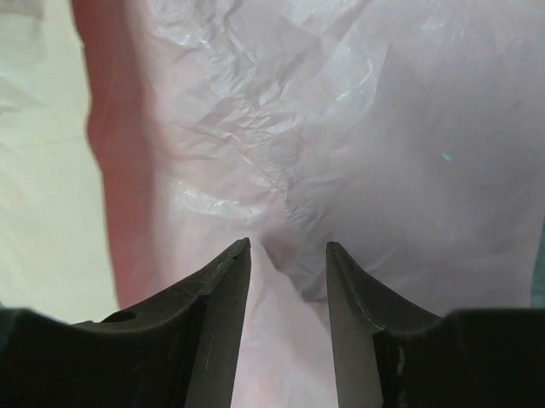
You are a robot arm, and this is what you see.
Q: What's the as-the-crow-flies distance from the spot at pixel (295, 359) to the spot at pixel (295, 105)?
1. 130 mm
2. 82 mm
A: 1
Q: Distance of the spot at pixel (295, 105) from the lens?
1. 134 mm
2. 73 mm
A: 1
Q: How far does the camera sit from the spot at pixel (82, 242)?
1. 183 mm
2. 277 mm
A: 1
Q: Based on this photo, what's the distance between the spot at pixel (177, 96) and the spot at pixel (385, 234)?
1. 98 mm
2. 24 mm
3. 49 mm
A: 1
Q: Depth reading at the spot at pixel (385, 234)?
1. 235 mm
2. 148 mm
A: 2
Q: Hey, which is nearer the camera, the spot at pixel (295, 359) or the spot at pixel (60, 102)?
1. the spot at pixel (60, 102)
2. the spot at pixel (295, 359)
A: 1
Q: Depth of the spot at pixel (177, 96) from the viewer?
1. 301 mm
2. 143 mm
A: 2
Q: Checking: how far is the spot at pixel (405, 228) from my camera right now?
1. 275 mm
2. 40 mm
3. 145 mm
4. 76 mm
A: 3
